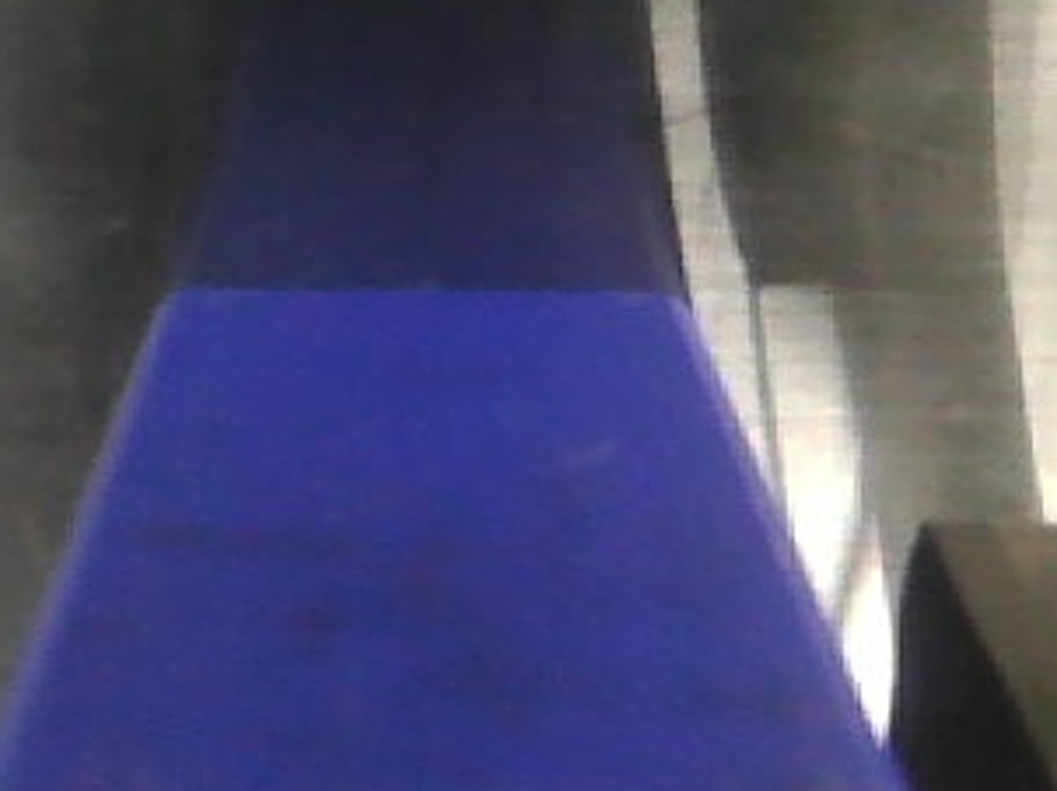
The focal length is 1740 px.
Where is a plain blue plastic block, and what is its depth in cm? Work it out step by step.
Location: (439, 743)
Endpoints: (19, 682), (848, 682)
Size in the image = 848 − 19 = 829 px
Real size ≈ 4.1 cm
Depth = focal length × real size ÷ size in the image = 1740 × 4.1 ÷ 829 = 8.6 cm
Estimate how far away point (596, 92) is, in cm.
14.1
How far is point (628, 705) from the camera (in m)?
0.087
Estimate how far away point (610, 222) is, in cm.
14.4
